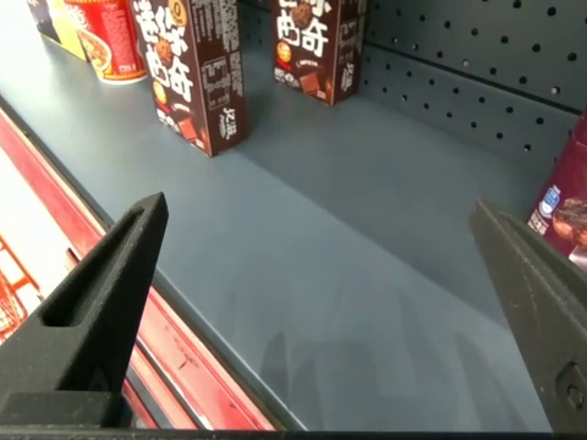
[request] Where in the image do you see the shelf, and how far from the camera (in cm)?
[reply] (368,245), 26.7 centimeters
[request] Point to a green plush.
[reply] There isn't a green plush in this view.
